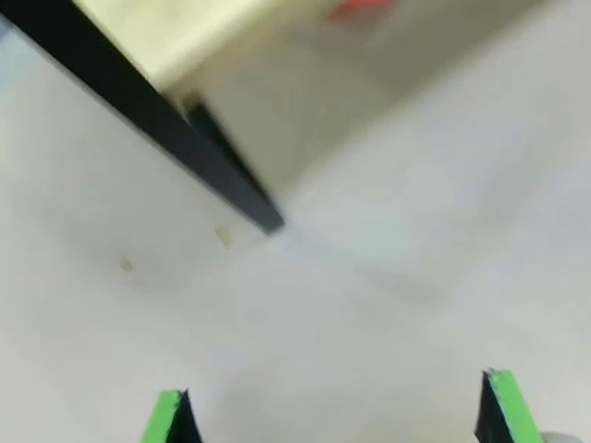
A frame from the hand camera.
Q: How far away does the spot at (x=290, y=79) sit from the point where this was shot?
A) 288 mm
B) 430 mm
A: A) 288 mm
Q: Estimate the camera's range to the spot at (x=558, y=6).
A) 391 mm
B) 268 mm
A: B) 268 mm
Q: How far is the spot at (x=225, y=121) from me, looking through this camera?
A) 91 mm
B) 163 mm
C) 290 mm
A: C) 290 mm
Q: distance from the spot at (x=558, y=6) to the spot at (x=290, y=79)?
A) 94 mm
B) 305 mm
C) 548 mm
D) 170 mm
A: D) 170 mm
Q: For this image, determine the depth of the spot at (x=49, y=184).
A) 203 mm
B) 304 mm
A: B) 304 mm
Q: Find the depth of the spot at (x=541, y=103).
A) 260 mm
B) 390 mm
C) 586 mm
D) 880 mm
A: A) 260 mm
